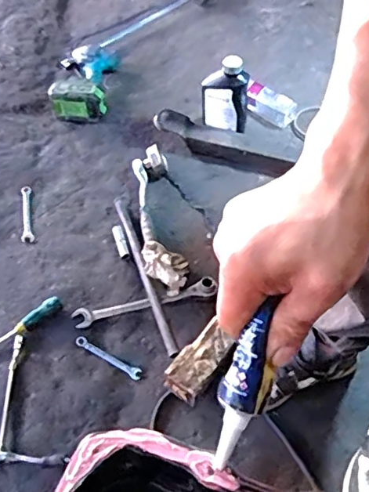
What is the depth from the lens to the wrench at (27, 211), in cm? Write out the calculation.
Opposite edges: (27, 186), (28, 243)
Actual size parallel to the image plane ~ 12.9 cm
Size in the image = sqrt((28 - 27)**2 + (243 - 186)**2) = 57 px
Focal length ~ 530 px
Depth = focal length * actual size / size in the image = 530 * 12.9 / 57 = 119.9 cm
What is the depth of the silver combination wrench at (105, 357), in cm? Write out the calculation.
Opposite edges: (75, 339), (141, 377)
Actual size parallel to the image plane ~ 14.3 cm
Size in the image = sqrt((141 - 75)**2 + (377 - 339)**2) = 76 px
Depth = focal length * actual size / size in the image = 530 * 14.3 / 76 = 99.7 cm
